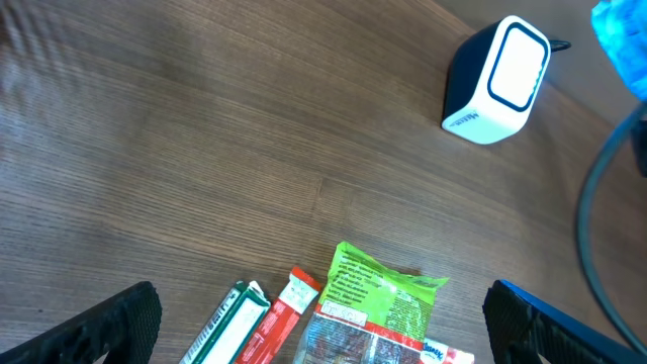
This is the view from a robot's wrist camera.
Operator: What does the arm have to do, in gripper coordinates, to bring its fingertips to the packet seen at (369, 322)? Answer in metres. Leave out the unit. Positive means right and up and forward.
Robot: [0.04, -0.18, 0.15]
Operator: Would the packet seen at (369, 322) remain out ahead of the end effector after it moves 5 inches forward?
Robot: yes
